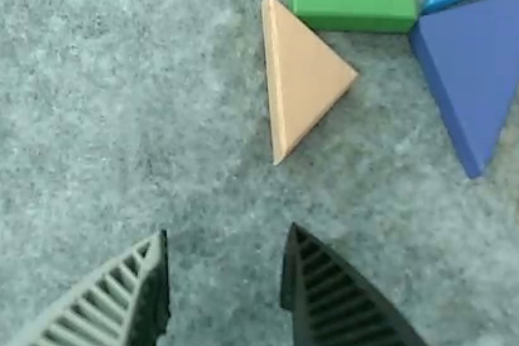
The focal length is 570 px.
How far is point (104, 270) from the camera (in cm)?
11.4
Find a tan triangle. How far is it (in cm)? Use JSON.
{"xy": [310, 76], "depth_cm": 15.3}
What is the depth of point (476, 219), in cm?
16.0
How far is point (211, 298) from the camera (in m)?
0.147
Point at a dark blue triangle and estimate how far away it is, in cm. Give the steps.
Pixel: (472, 47)
Edge pixels: (411, 46), (518, 82)
Apparent size = √((518 - 411)² + (82 - 46)²) = 113 px
True size ≈ 3.1 cm
Distance = focal length · true size / apparent size = 570 · 3.1 / 113 = 15.6 cm
